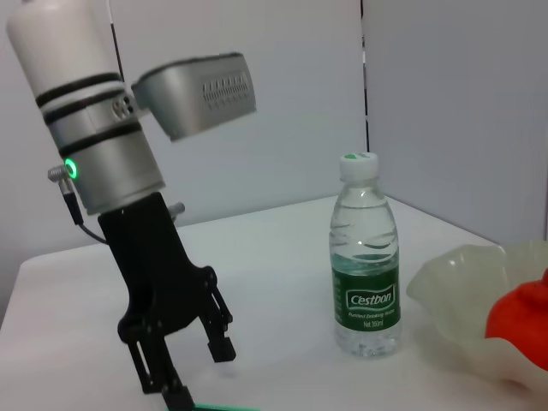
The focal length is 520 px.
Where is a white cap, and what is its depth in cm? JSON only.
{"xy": [358, 166], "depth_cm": 42.1}
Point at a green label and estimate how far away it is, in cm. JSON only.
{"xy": [366, 299], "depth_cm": 44.2}
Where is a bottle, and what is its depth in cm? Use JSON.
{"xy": [364, 233], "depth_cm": 43.3}
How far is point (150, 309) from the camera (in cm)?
34.6
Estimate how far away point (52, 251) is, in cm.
82.7
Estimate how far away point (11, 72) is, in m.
0.742
